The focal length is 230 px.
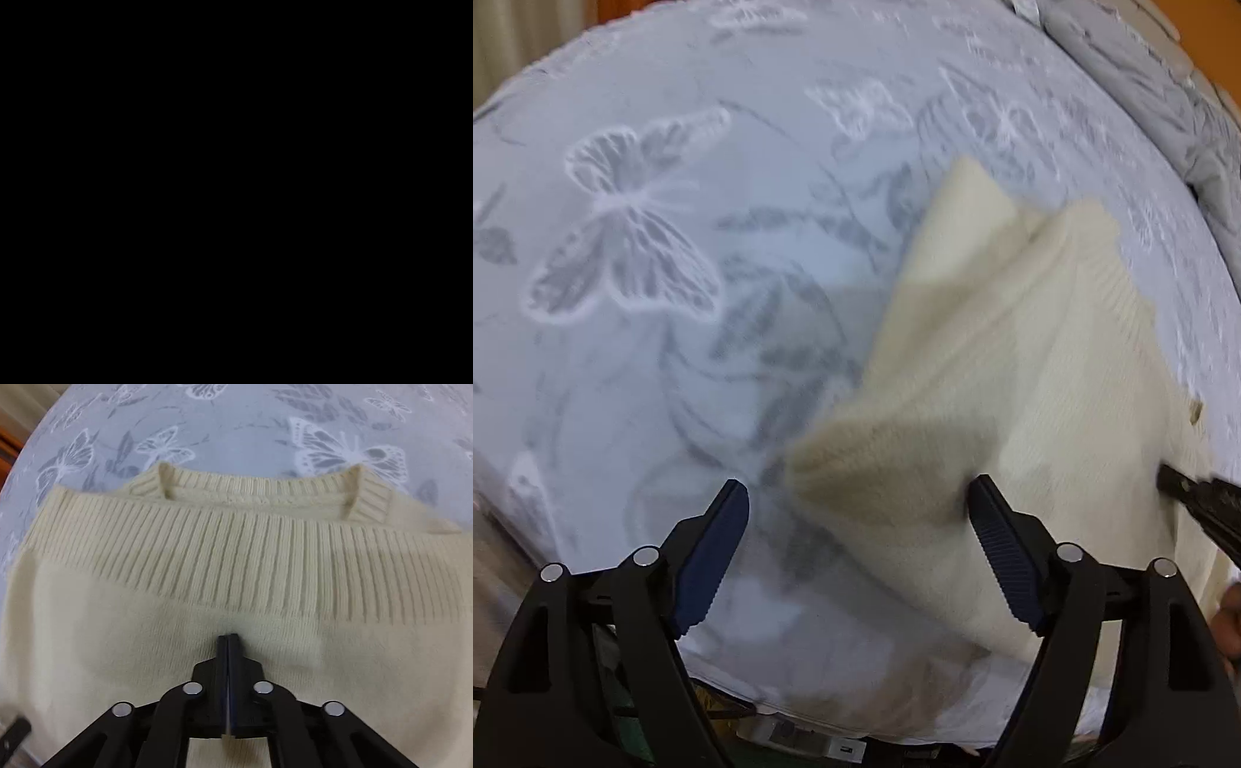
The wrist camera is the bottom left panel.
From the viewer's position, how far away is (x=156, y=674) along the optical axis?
0.108m

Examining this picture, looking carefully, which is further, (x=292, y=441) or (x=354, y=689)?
(x=292, y=441)

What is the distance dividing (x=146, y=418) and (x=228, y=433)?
11.7 centimetres

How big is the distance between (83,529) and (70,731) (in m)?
0.153

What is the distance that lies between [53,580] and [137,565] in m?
0.086

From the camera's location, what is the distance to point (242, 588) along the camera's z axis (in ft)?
0.381

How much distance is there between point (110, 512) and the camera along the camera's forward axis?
13.8cm

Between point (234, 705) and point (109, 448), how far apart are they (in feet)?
0.882

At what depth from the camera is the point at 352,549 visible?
11.5 centimetres

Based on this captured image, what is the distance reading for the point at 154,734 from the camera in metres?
0.050

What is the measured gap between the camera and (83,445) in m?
0.212

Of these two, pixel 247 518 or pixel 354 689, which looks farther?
pixel 247 518

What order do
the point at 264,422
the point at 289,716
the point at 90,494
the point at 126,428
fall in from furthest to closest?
1. the point at 126,428
2. the point at 264,422
3. the point at 90,494
4. the point at 289,716

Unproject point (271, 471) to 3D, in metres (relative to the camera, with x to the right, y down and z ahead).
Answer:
(0.026, -0.078, 0.155)

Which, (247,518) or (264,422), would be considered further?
(264,422)

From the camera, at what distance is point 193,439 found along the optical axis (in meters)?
0.176

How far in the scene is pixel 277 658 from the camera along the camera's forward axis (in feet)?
0.346

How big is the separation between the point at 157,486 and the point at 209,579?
0.081 meters

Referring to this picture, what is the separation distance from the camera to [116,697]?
10.5 centimetres

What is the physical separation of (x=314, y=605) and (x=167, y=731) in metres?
0.089

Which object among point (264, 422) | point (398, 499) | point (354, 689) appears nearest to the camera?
point (354, 689)

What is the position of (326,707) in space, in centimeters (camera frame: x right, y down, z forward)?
(3.1, 4.4, 6.3)

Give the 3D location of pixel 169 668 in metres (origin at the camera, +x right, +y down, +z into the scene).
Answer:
(-0.035, 0.049, 0.108)
